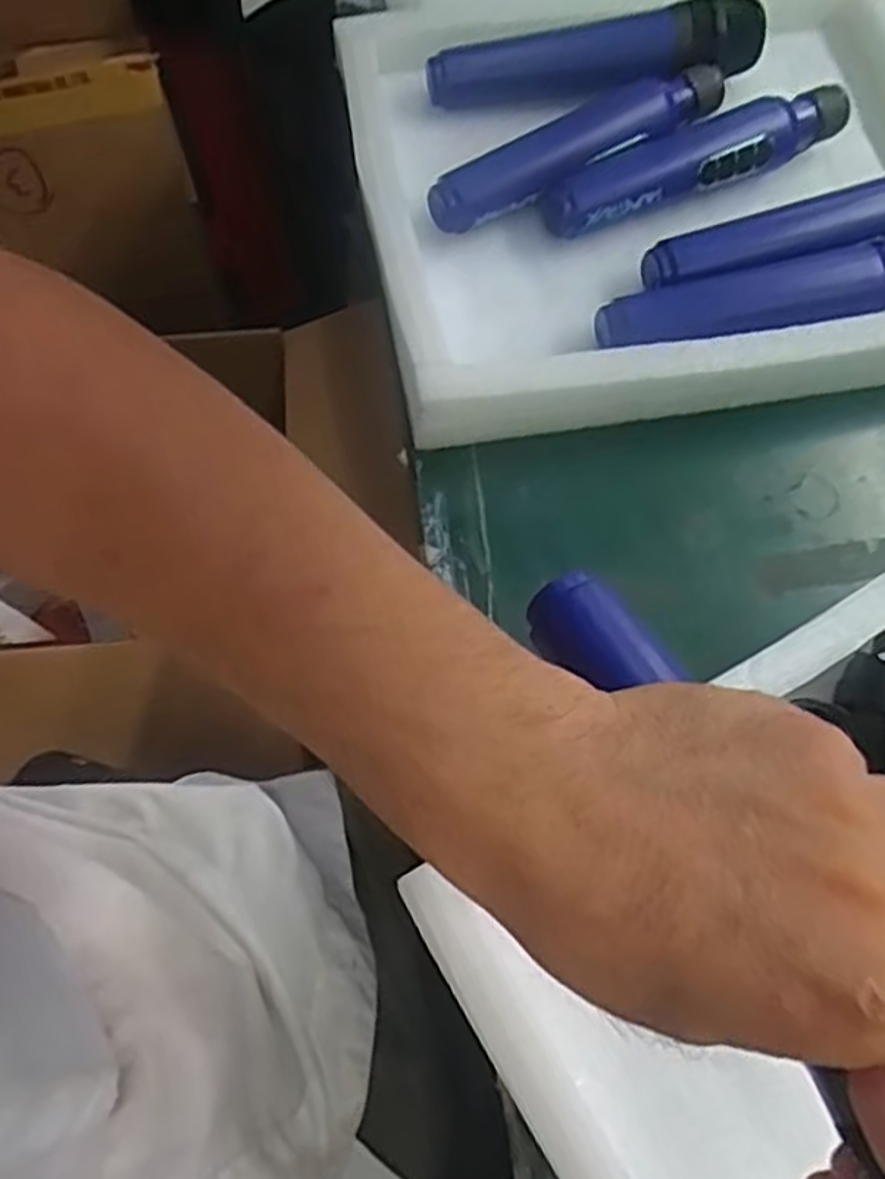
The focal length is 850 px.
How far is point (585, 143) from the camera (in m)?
0.49
